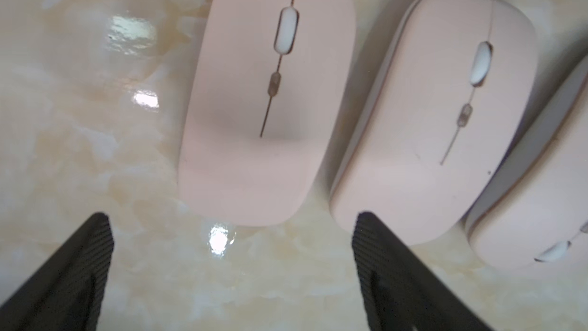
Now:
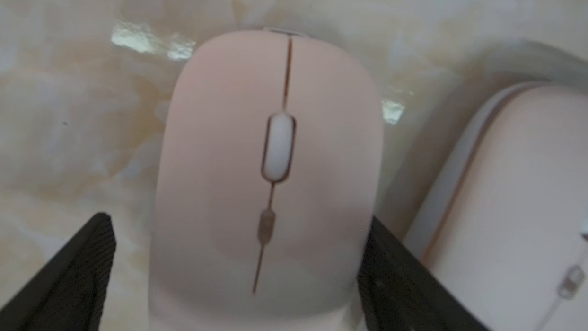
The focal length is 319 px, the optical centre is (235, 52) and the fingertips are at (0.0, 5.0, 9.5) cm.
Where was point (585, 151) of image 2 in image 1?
[469, 26]
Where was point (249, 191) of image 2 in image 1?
[264, 61]
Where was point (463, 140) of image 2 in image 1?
[395, 31]
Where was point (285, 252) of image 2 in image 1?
[287, 100]
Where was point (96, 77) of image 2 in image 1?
[134, 0]
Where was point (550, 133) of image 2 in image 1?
[447, 15]
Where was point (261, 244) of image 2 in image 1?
[270, 96]
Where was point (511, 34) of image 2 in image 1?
out of view
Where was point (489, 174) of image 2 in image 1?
[409, 46]
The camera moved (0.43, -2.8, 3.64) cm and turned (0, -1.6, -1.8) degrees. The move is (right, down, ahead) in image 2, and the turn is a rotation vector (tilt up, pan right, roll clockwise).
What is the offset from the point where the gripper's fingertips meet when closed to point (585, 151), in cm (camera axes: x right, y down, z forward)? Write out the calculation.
Same point in image 1: (469, 26)
Lens distortion: small
Corrected for the turn = (469, 26) rotated by (0, 1.6, 1.8) degrees = (484, 33)
Parallax in y = 33 - 151 = -118 px
Pixels from centre = 33 - 52 = -19 px
Depth = (focal length × move down - pixels from centre × move ahead) / parallax = (319 × (-2.8) - (-19) × 3.64) / (-118) = (-893.2 - (-69.16)) / (-118) = -824.04 / (-118) = 7.0 cm
Right of the camera ≈ 7.7 cm
Down from the camera ≈ 2.0 cm
Offset = (right, down, depth) - fingertips = (7.7, 2.0, 7.0) - (0.0, 5.0, 9.5) = (7.7, -3.0, -2.5) cm
Is that point where the fingertips would close? no
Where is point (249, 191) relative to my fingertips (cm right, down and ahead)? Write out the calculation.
Same point in image 1: (264, 61)
Lens distortion: small
Corrected for the turn = (264, 61) rotated by (0, 1.6, 1.8) degrees = (273, 62)
Parallax in y = 62 - 191 = -129 px
Pixels from centre = 62 - 52 = 10 px
Depth = (focal length × move down - pixels from centre × move ahead) / parallax = (319 × (-2.8) - 10 × 3.64) / (-129) = (-893.2 - 36.4) / (-129) = -929.6 / (-129) = 7.2 cm
Right of the camera ≈ 0.3 cm
Down from the camera ≈ 2.9 cm
Offset = (right, down, depth) - fingertips = (0.3, 2.9, 7.2) - (0.0, 5.0, 9.5) = (0.3, -2.1, -2.3) cm
Is that point where the fingertips would close? no
